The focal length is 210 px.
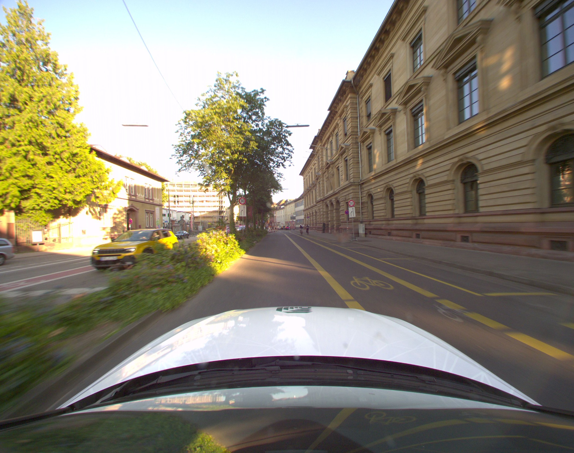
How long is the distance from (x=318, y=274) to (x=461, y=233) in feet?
29.3

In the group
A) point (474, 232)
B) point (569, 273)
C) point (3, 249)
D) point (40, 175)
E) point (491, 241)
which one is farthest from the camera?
point (40, 175)

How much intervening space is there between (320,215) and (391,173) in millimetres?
22369

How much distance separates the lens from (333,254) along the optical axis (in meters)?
10.8

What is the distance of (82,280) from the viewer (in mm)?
6699

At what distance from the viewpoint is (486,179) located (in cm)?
960

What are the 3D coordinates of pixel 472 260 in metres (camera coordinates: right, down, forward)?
(6.74, 1.29, 8.00)

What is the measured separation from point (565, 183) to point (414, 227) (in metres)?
7.10

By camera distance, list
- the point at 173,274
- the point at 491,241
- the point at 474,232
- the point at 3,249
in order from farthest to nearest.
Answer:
1. the point at 3,249
2. the point at 474,232
3. the point at 491,241
4. the point at 173,274

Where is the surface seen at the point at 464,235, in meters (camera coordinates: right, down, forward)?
(8.76, 0.49, 10.87)

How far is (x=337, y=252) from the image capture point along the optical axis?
11.9 metres

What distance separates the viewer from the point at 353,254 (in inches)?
427

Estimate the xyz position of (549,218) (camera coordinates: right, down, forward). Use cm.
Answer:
(933, -23, 775)

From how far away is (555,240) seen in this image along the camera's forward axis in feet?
24.3

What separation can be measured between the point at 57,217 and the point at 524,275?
1309 inches

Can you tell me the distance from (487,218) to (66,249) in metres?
30.9

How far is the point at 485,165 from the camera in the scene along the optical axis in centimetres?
965

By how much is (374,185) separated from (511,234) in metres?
12.1

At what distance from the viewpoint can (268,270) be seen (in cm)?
722

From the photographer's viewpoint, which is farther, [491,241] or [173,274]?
[491,241]

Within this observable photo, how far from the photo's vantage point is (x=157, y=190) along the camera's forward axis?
36.6 m

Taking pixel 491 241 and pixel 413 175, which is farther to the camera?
pixel 413 175

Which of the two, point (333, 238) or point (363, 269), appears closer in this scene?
point (363, 269)
